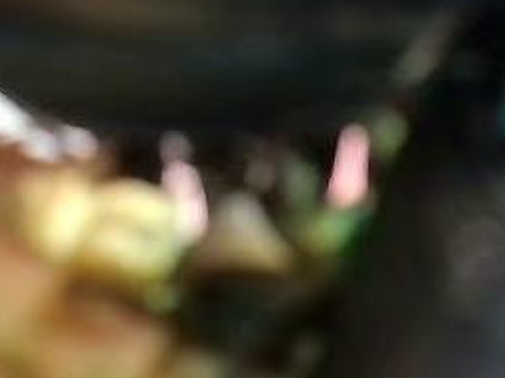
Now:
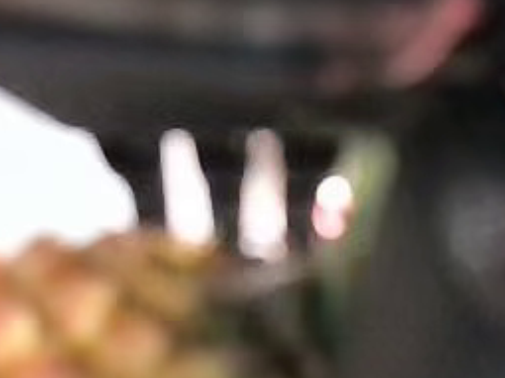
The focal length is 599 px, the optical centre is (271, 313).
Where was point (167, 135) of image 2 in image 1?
on the gripper
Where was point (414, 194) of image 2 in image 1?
on the gripper
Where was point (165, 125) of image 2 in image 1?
on the gripper
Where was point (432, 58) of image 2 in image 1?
on the gripper
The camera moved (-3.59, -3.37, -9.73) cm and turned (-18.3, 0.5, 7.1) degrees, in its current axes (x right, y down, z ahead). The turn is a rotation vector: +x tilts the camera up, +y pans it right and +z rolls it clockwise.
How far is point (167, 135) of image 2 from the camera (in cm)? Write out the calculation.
In image 1: it moves with the camera, so can't triangulate
Depth ≈ 7.5 cm
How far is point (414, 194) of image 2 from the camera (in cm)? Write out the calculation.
In image 1: it moves with the camera, so can't triangulate
Depth ≈ 5.2 cm
